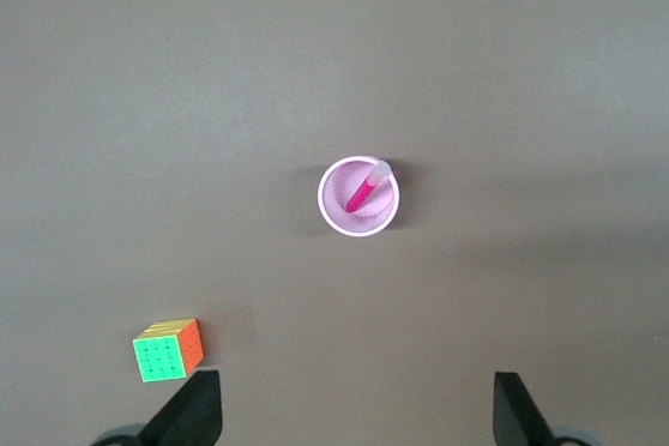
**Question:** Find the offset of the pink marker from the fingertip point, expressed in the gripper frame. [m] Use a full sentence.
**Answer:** From the current fingertip position, the pink marker is reached by moving 0.004 m right, 0.090 m up and 0.359 m forward.

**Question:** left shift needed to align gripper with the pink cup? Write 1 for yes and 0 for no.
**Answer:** 1

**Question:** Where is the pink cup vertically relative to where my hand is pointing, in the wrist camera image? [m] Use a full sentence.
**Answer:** In the end effector frame, the vertical misalignment between the approach axis and the pink cup is 0.083 m up.

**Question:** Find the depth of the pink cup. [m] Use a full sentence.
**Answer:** The distance between the lens and the pink cup is 0.564 m.

